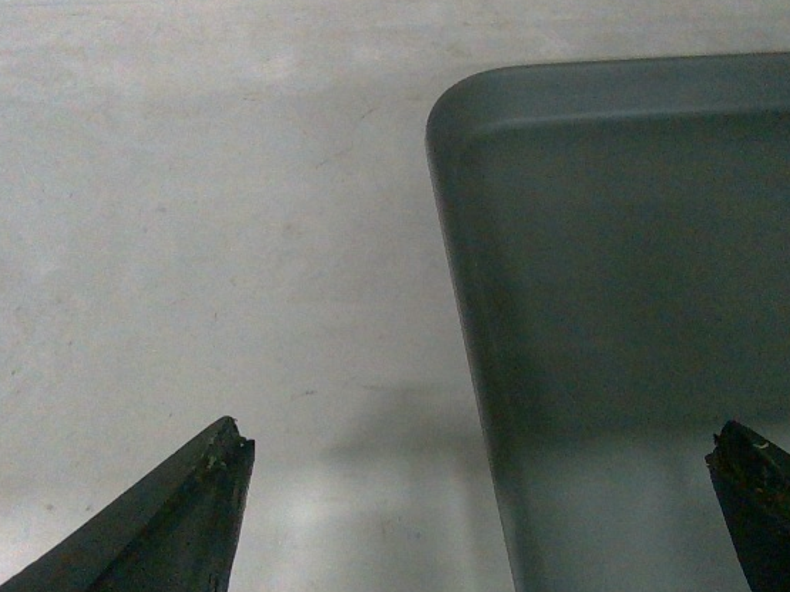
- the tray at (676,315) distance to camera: 0.146 m.
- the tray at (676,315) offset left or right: Right: 0.055 m.
